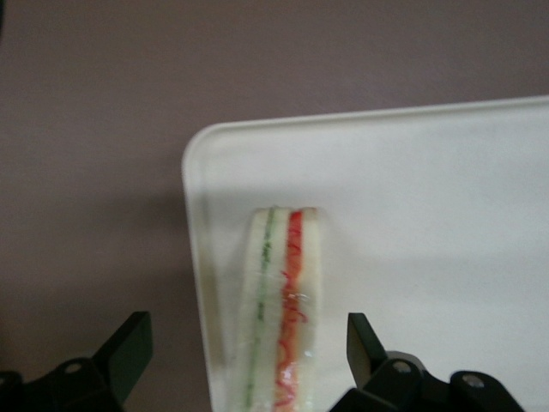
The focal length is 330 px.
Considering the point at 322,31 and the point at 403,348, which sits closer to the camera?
the point at 322,31

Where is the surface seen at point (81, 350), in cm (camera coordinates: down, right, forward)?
(12.7, -17.6, 29.9)

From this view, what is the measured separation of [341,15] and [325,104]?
6.3 centimetres

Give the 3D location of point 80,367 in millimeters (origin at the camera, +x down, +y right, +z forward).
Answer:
(50, -63, 106)

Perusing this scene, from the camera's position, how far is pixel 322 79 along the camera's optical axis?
0.816 feet

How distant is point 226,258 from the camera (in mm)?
274

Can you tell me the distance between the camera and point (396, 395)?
0.091m

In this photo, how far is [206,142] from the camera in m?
0.256

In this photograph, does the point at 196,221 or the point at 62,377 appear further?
the point at 196,221

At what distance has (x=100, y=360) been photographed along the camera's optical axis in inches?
4.45

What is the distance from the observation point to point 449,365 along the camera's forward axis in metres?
0.275

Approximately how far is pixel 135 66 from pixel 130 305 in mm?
198

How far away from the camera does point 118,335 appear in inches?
4.94

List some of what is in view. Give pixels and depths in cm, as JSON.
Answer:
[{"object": "sandwich", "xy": [283, 310], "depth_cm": 21.2}]

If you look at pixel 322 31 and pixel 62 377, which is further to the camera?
pixel 322 31

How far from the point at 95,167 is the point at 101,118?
1.57 inches

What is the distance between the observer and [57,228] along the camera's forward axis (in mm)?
282

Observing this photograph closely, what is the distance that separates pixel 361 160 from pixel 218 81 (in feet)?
0.411
